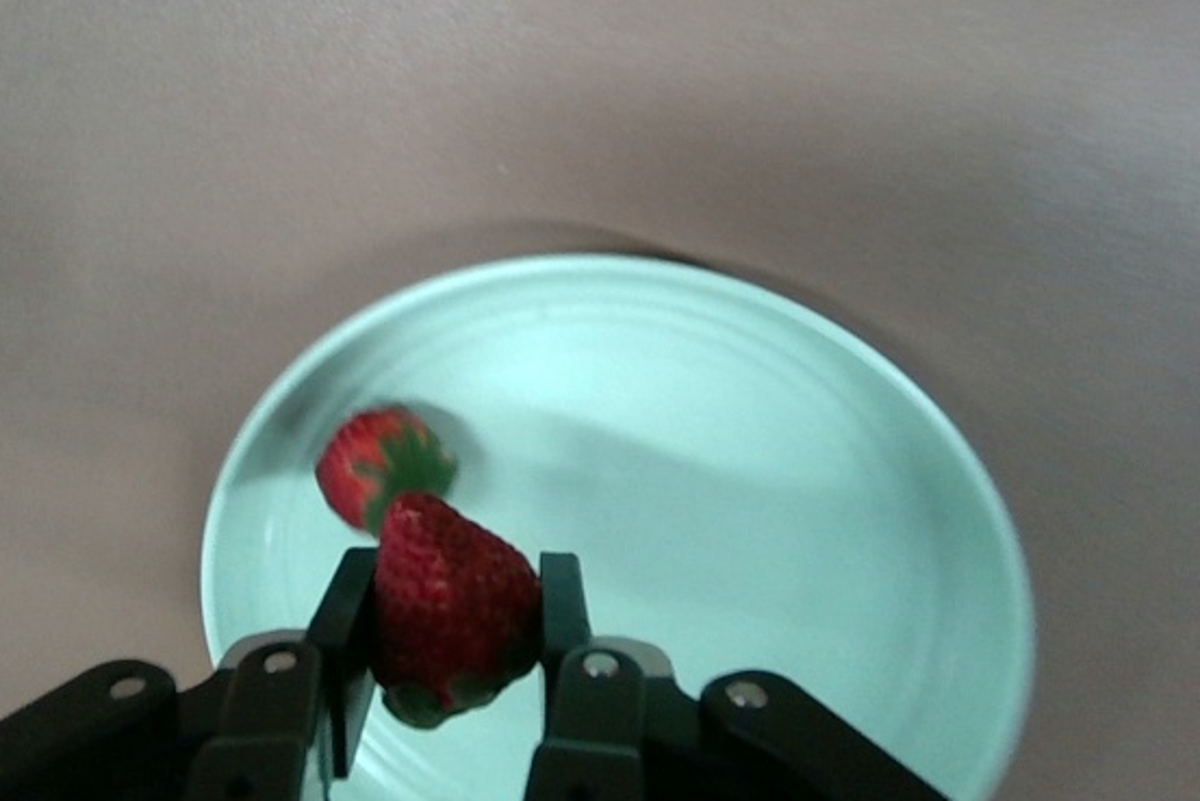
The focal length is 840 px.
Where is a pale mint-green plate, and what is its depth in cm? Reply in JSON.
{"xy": [769, 504], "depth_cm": 20.9}
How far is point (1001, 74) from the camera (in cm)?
18.0
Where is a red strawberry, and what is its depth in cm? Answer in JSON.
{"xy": [454, 587], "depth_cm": 14.0}
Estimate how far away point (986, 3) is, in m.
0.176
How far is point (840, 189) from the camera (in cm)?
19.1
